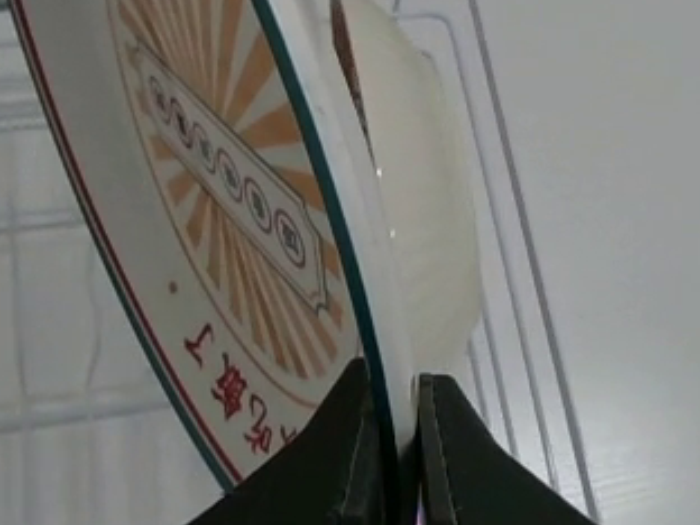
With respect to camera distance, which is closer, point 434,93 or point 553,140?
point 434,93

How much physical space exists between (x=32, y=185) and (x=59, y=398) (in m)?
0.126

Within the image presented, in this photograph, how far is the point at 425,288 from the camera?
1.023ft

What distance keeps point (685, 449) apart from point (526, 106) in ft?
0.765

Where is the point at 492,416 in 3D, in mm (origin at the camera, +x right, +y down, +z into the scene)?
(80, 86, 492)

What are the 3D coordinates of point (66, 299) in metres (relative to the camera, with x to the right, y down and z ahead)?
(-0.154, 0.020, 0.494)

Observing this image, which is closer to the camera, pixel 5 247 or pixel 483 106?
pixel 5 247

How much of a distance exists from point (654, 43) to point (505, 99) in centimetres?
11.9

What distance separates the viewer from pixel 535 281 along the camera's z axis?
1.709ft

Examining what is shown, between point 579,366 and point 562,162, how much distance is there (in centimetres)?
13.2

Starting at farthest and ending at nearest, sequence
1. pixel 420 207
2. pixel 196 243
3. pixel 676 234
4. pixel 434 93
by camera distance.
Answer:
pixel 676 234 → pixel 434 93 → pixel 420 207 → pixel 196 243

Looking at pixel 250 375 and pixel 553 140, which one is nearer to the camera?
pixel 250 375

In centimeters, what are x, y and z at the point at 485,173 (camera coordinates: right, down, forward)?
(8.4, -5.5, 54.2)

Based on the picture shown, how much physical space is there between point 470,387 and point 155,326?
283 mm

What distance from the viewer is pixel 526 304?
51.7 cm

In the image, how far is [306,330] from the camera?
180 mm

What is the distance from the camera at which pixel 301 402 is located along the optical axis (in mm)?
193

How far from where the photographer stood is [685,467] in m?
0.492

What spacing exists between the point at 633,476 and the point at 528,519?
1.437ft

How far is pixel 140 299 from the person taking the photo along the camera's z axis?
0.249m

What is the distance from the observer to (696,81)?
1.909 ft

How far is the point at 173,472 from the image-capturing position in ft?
1.535

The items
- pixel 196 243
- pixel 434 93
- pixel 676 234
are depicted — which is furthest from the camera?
pixel 676 234
